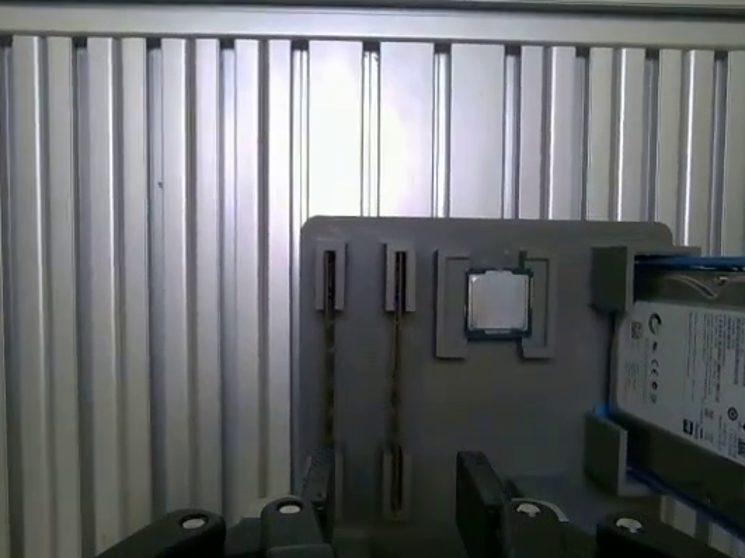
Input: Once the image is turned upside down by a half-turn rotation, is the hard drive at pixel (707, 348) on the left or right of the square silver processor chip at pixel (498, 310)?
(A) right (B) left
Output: B
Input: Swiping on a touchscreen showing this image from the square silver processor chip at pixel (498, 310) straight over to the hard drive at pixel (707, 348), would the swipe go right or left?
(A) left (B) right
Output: B
